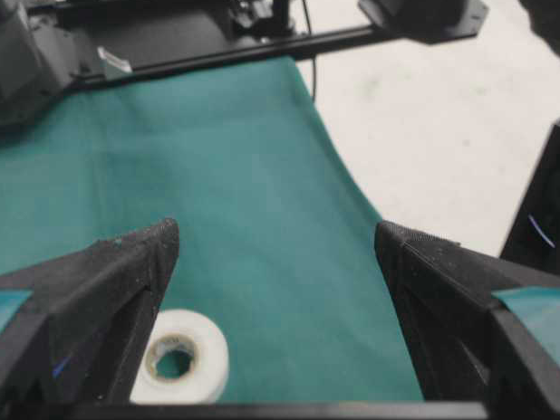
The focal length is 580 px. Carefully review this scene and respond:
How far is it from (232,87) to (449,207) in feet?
2.03

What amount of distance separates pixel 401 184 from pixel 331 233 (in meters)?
0.69

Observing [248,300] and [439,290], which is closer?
[439,290]

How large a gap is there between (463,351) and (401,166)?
1.12 m

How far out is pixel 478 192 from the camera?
114.9 centimetres

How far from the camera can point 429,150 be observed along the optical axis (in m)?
1.25

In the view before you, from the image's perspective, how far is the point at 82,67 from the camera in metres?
0.64

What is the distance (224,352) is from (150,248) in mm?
285

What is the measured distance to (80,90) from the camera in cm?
62.6

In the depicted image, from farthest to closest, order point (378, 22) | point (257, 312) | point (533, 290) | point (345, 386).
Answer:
point (378, 22) > point (257, 312) > point (345, 386) > point (533, 290)

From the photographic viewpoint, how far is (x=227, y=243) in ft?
1.62

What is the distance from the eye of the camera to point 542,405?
87mm

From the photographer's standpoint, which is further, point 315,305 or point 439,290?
point 315,305

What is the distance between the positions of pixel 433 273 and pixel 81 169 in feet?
1.59

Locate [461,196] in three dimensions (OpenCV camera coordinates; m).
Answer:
(0.358, -0.026, 1.140)

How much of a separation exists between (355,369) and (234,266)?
130 mm

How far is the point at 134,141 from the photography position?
578 millimetres

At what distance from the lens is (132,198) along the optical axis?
0.53 metres

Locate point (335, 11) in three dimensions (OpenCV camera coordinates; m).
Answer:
(0.076, -0.271, 0.785)

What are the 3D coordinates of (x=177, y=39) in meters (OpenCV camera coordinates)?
(-0.128, -0.212, 0.712)

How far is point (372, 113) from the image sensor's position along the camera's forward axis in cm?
132.5

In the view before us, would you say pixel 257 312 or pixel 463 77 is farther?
pixel 463 77

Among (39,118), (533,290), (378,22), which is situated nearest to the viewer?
(533,290)
